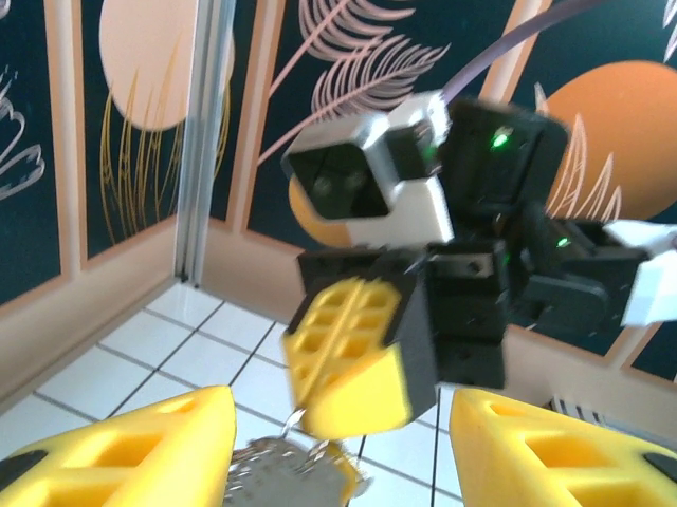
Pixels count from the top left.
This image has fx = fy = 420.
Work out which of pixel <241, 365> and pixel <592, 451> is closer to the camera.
Pixel <592, 451>.

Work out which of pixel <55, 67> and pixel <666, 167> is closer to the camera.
Pixel <55, 67>.

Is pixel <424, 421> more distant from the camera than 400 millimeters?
Yes.

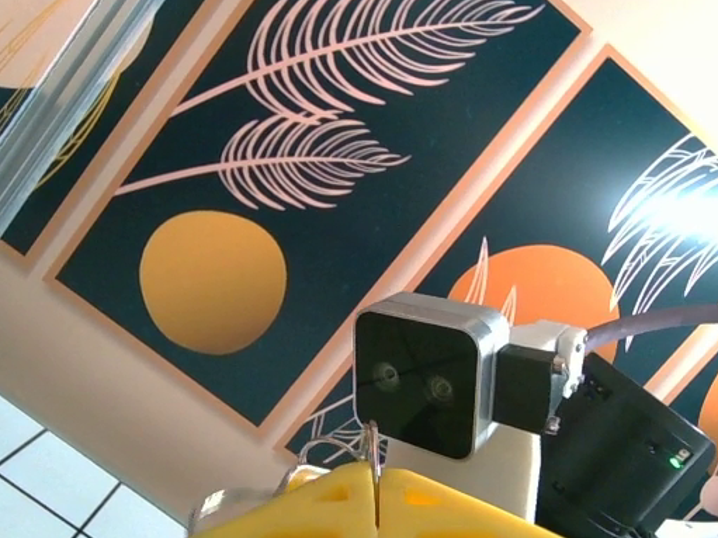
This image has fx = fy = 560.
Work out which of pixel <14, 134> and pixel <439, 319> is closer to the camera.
Pixel <439, 319>.

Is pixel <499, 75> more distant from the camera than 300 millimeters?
Yes.

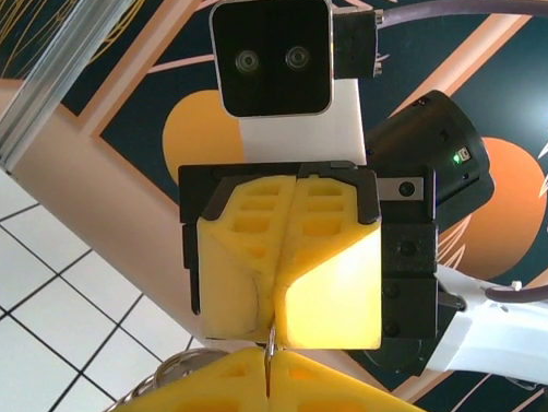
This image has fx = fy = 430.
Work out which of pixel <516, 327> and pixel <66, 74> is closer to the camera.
Pixel <516, 327>.

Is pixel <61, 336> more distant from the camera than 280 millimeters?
Yes.

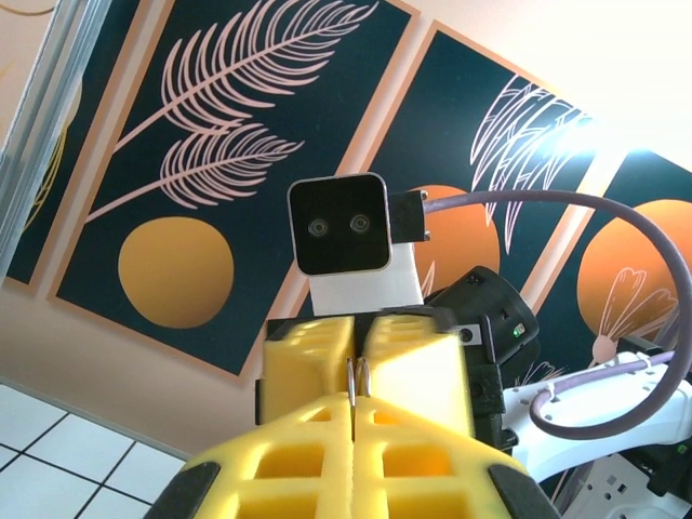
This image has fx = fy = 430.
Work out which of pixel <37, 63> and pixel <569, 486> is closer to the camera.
Pixel <37, 63>.

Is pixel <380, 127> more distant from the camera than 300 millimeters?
Yes.

